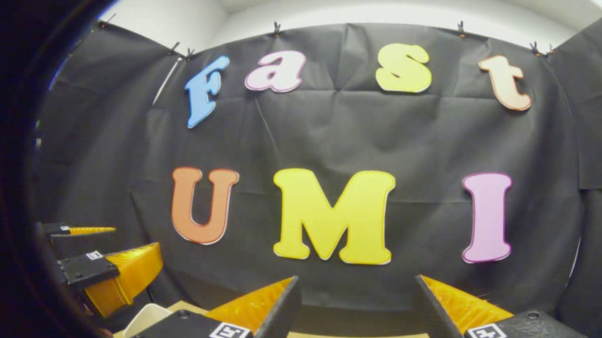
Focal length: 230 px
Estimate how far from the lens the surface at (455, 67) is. Maybe 53.7 cm.
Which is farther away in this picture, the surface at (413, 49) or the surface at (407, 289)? I'd go with the surface at (413, 49).
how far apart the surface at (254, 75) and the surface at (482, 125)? approx 82.0 cm
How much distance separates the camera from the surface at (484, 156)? Around 47.7 cm.
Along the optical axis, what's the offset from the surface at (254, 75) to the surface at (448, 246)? Just about -35.1 cm.
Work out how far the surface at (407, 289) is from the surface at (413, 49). Just about 85.5 cm.
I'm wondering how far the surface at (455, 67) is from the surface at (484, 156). Roughly 33.8 cm.
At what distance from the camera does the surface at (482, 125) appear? The depth is 48.3 cm.
